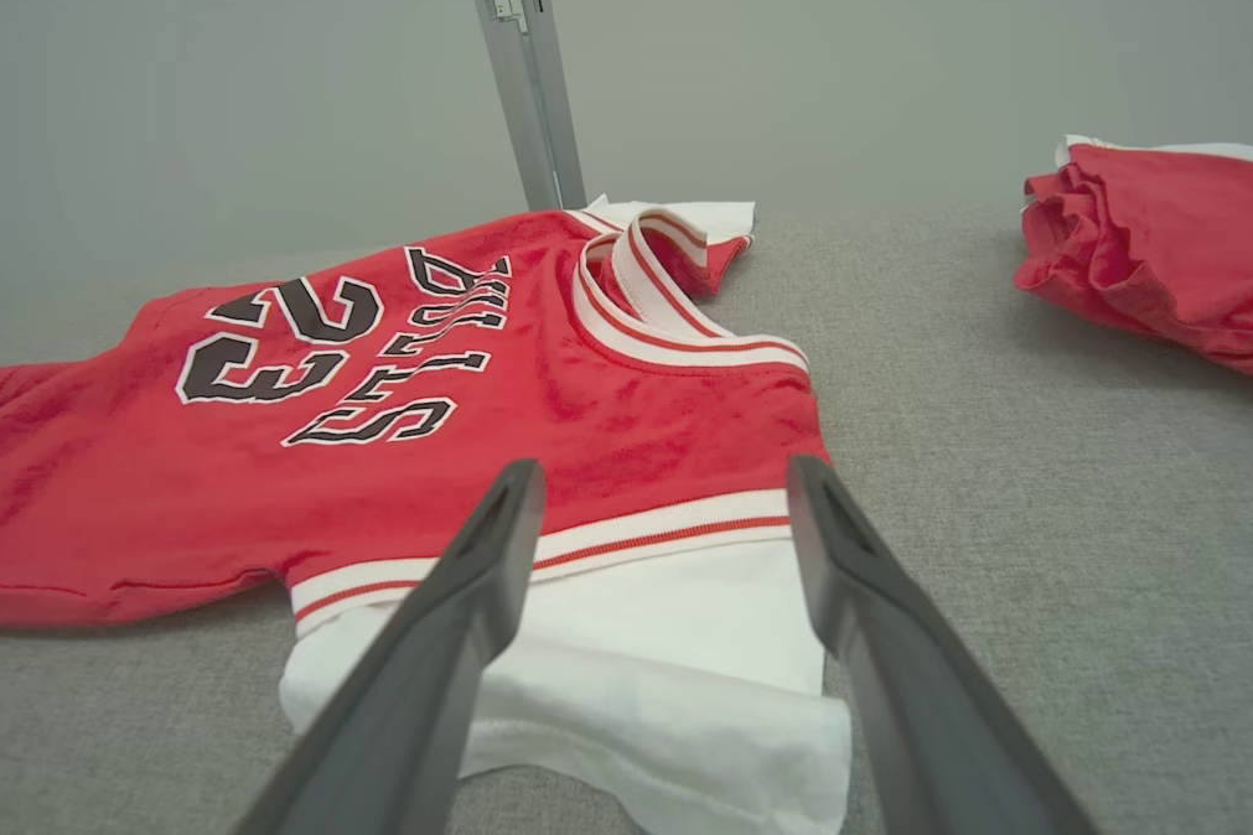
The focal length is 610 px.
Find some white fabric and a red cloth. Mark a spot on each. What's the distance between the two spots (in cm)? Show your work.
White fabric: pixel (650, 696), depth ≈ 14.0 cm
Red cloth: pixel (1233, 257), depth ≈ 22.8 cm
Gap in the image plane ≈ 26.2 cm
Depth gap = 22.8 - 14.0 = 8.8 cm
Straight-line distance = √(gap in the image plane² + depth gap²) = √(26.2² + 8.8²) = 27.6 cm
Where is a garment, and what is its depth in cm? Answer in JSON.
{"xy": [275, 445], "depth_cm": 25.3}
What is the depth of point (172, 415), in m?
0.279
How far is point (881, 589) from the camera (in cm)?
7.8
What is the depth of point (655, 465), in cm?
21.5
